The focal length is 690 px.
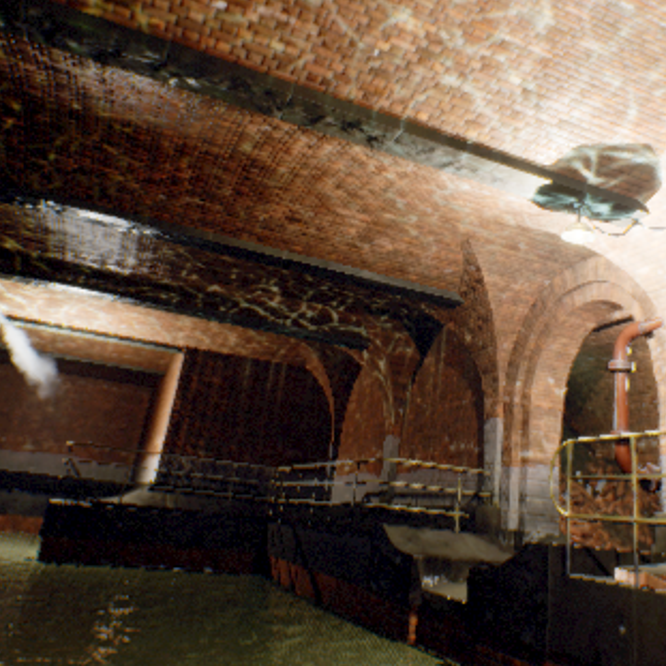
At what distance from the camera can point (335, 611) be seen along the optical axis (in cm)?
1284

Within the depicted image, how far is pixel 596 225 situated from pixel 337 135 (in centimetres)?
400

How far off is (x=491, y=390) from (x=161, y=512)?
9125 mm

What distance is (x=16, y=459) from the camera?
28664 mm

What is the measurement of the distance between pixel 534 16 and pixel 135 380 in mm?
26332

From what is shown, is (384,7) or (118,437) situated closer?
(384,7)

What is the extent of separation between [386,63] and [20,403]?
85.3 feet

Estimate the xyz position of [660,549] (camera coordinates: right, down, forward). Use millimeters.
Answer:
(3857, 2481, 7993)

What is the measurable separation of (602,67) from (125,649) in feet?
53.5

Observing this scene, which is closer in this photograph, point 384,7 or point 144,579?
point 384,7

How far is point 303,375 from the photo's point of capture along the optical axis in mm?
22095

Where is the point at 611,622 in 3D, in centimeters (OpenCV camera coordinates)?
(252, 253, 627)

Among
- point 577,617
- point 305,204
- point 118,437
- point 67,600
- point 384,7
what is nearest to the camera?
point 384,7

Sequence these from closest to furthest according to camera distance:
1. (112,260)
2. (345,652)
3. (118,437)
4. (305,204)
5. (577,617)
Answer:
(577,617), (305,204), (345,652), (112,260), (118,437)

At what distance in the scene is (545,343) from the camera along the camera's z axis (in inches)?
475

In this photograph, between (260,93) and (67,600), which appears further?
(67,600)

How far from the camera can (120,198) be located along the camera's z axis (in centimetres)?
1100

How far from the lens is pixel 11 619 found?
25821mm

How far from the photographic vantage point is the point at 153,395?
2962 centimetres

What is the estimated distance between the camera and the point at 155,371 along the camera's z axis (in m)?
25.8

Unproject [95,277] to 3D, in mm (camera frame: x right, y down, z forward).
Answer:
(-4983, -1342, 15591)

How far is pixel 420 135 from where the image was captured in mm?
7373

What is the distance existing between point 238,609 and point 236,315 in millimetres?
7162
